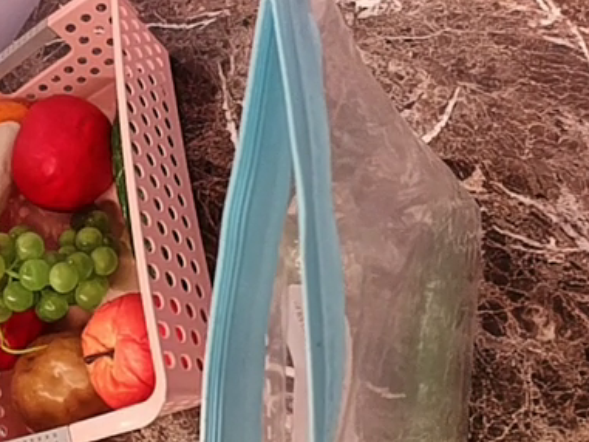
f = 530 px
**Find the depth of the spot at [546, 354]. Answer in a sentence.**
The estimated depth of the spot at [546, 354] from the camera is 23.7 centimetres.

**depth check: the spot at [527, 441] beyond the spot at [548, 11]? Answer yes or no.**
no

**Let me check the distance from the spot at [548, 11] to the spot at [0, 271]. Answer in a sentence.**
The spot at [548, 11] and the spot at [0, 271] sit about 37.1 centimetres from each other.

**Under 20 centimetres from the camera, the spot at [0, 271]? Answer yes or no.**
no

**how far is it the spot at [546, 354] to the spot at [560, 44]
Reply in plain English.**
Straight-line distance, the spot at [546, 354] to the spot at [560, 44]: 18.5 centimetres.

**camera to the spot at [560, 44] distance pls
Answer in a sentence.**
The distance from the camera to the spot at [560, 44] comes out to 28.3 centimetres.

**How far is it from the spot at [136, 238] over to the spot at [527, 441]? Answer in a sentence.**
The Euclidean distance from the spot at [136, 238] to the spot at [527, 441] measures 21.5 centimetres.

